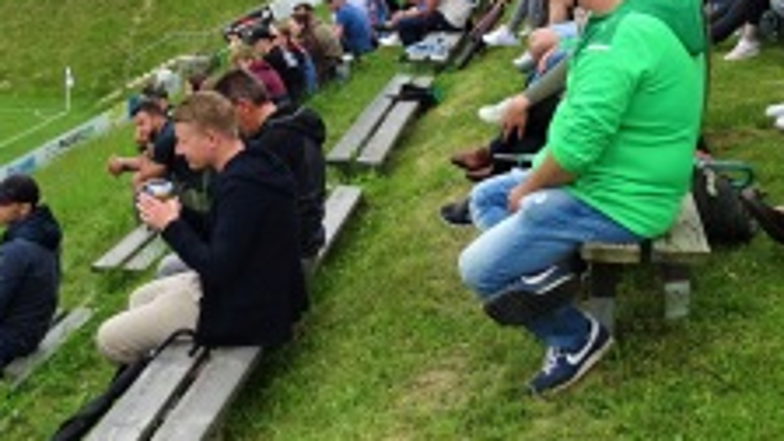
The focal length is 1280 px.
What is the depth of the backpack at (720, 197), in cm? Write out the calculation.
Edge pixels: (709, 158), (719, 247)
Actual size ≈ 40.3 cm
Size in pixels = √((719 − 709)² + (247 − 158)²) = 90 px
Depth = focal length × actual size / size in pixels = 1280 × 40.3 / 90 = 573.2 cm
